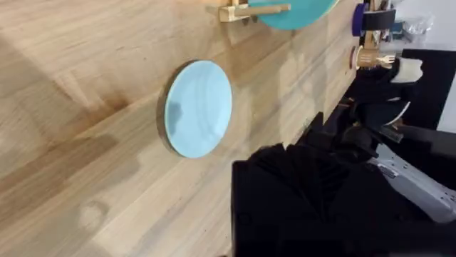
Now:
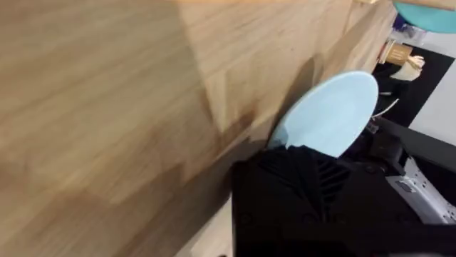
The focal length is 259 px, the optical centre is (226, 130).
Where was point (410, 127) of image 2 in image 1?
[438, 129]
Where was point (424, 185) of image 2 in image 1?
[405, 167]
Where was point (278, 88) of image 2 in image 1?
[148, 85]
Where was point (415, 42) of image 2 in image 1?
[416, 45]
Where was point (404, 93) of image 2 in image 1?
[413, 95]
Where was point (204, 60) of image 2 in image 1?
[45, 65]
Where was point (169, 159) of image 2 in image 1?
[39, 119]
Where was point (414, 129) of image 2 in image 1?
[444, 130]
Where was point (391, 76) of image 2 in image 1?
[392, 81]
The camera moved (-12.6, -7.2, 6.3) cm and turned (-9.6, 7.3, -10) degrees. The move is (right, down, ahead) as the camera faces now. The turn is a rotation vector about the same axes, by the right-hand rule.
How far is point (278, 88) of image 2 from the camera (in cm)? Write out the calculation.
Same point in image 1: (148, 85)
Lens distortion: small
Without the rotation = (148, 85) rotated by (9.6, -7.3, 10) degrees = (120, 18)
Parallax in x = 120 − 278 = -158 px
Pixels from centre = 120 − 226 = -106 px
Depth = (focal length × move right − pixels from centre × move ahead) ÷ parallax = (259 × (-12.6) − (-106) × 6.3) ÷ (-158) = (-3263.4 − (-667.8)) ÷ (-158) = -2595.6 ÷ (-158) = 16.4 cm
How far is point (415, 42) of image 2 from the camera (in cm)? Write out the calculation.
Same point in image 1: (416, 45)
Lens distortion: small
Without the rotation = (416, 45) rotated by (9.6, -7.3, 10) degrees = (393, 35)
Parallax in x = 393 − 415 = -22 px
Pixels from centre = 393 − 226 = 167 px
Depth = (focal length × move right − pixels from centre × move ahead) ÷ parallax = (259 × (-12.6) − 167 × 6.3) ÷ (-22) = (-3263.4 − 1052.1) ÷ (-22) = -4315.5 ÷ (-22) = 196.2 cm
